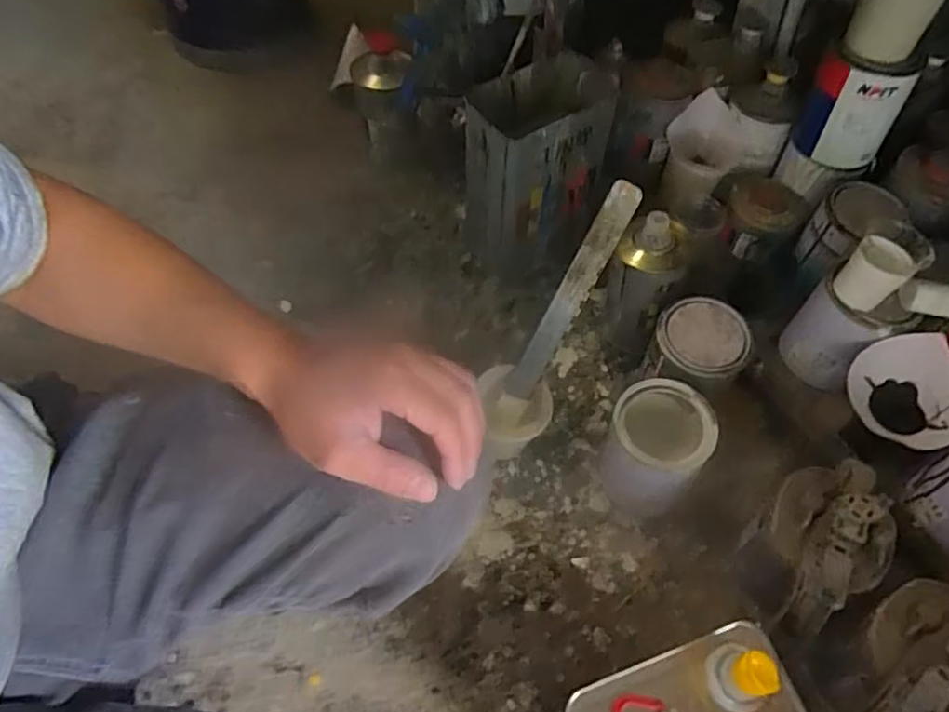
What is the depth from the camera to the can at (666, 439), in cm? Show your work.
Edge pixels: (656, 378), (656, 514)
True size parallel to the image plane ≈ 15.2 cm
Apparent size = 514 − 378 = 136 px
Focal length ≈ 640 px
Distance from the camera = focal length × true size ÷ apparent size = 640 × 15.2 ÷ 136 = 71.5 cm
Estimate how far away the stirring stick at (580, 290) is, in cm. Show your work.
Edge pixels: (633, 184), (513, 398)
True size parallel to the image plane ≈ 27.0 cm
Apparent size = √((633 − 513)² + (398 − 184)²) = 245 px
Distance from the camera = focal length × true size ÷ apparent size = 640 × 27.0 ÷ 245 = 70.5 cm
